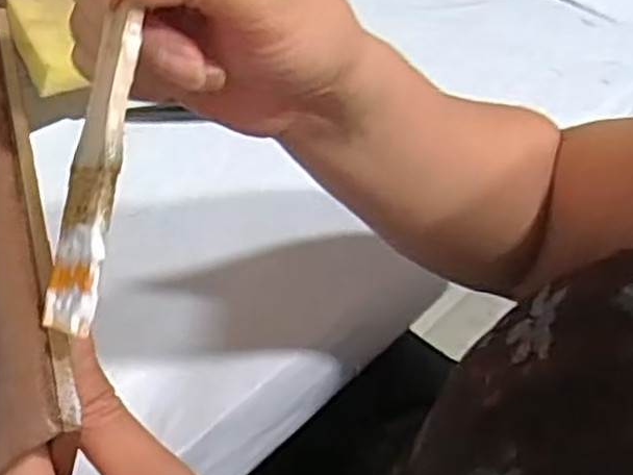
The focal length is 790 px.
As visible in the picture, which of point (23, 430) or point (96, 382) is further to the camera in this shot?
point (96, 382)

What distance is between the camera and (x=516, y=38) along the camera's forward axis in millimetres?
733

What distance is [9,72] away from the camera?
0.891 ft

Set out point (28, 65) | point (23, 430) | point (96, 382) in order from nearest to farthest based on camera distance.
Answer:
point (23, 430)
point (96, 382)
point (28, 65)

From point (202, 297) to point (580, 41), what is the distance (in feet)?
1.409

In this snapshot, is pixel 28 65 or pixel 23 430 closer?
pixel 23 430

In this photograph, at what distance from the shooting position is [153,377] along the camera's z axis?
459 mm

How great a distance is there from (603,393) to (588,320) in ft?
0.102

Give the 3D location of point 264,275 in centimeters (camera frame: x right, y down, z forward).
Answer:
(-3.6, 2.5, 52.8)

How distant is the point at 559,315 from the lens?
0.336 meters

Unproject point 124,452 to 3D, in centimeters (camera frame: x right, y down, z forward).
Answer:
(-5.8, 6.5, 23.7)

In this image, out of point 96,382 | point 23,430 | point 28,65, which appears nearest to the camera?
point 23,430

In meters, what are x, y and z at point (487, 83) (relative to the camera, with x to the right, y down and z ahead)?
(0.131, -0.127, 0.697)

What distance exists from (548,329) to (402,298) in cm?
22.0

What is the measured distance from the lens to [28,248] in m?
0.232

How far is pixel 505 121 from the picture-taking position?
427 mm

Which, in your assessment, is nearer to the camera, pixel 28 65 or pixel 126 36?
pixel 126 36

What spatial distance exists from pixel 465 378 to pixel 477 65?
0.388m

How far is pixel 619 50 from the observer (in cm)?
74.7

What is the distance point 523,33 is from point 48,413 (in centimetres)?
62.7

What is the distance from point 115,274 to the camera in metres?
0.497

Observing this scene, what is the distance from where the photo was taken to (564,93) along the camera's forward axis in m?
0.713

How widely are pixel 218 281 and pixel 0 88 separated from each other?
268 millimetres
